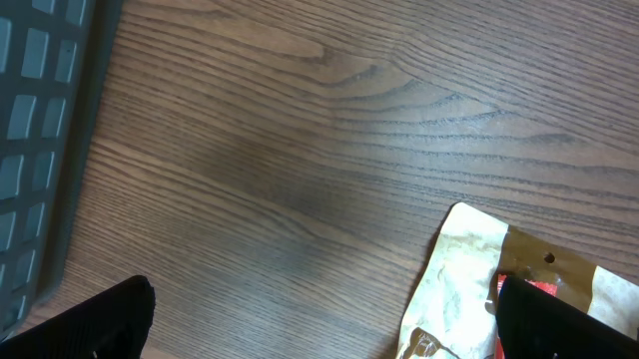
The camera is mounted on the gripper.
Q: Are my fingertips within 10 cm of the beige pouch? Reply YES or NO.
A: NO.
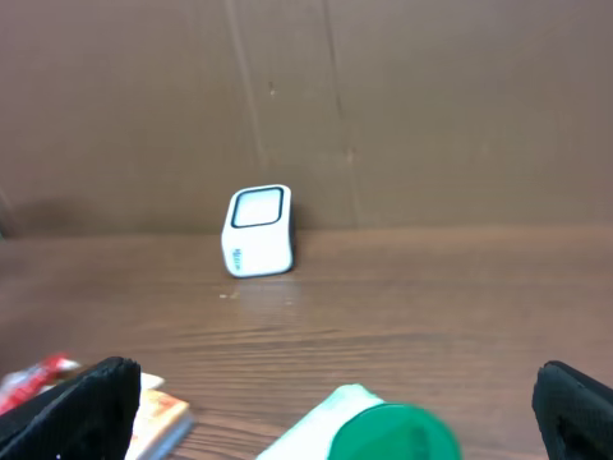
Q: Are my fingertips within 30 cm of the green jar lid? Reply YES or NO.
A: YES.
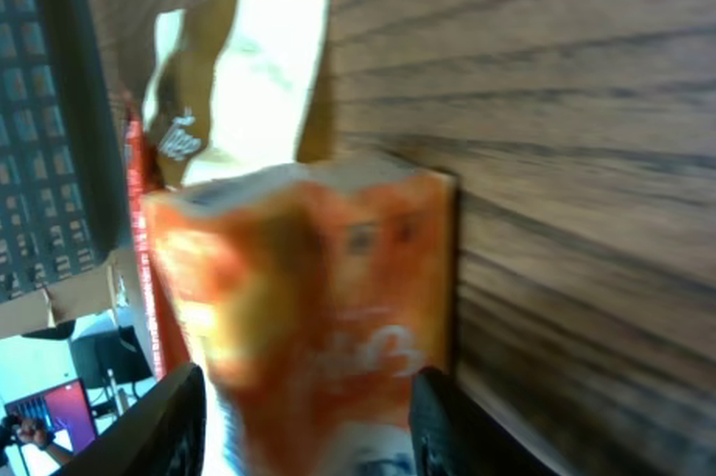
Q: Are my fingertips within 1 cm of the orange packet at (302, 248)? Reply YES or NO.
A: NO.
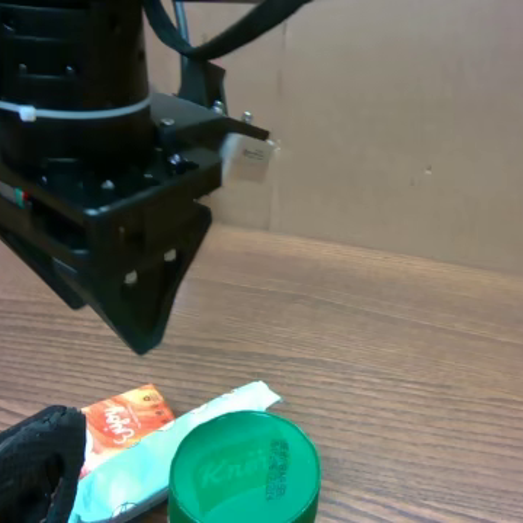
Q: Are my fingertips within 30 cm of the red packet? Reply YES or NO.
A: YES.
